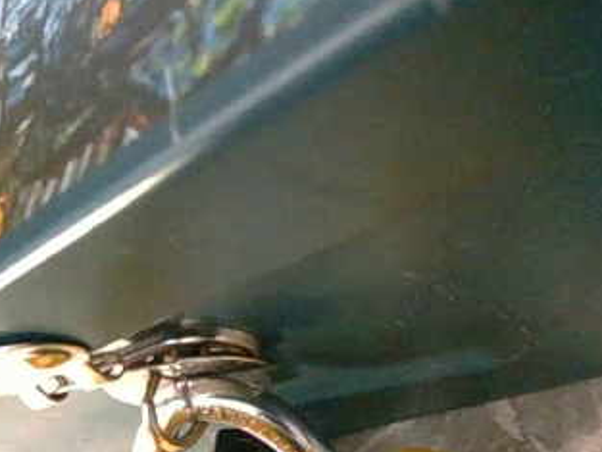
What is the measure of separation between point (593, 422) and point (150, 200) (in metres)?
0.071

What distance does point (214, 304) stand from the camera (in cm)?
6.5

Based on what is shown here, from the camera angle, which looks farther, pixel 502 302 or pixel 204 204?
pixel 502 302

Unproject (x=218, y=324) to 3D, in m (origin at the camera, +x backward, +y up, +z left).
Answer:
(-0.070, -0.009, 0.008)

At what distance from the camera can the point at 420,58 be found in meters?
0.036

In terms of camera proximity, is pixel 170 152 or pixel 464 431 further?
pixel 464 431

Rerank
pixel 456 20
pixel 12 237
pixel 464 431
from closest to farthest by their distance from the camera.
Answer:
pixel 456 20 → pixel 12 237 → pixel 464 431

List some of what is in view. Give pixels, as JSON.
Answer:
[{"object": "ring", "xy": [174, 422]}]

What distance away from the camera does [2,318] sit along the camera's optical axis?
2.41 inches

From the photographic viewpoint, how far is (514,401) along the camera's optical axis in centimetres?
10.4

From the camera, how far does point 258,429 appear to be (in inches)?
3.25

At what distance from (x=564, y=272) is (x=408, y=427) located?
0.057 meters

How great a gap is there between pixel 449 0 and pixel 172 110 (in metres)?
0.018

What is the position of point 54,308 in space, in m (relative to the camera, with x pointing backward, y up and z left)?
(-0.060, -0.007, 0.020)

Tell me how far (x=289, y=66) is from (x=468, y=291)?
35 millimetres

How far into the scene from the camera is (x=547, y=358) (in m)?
0.087

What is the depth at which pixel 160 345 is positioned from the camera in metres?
0.073

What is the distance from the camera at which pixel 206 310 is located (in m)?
0.066
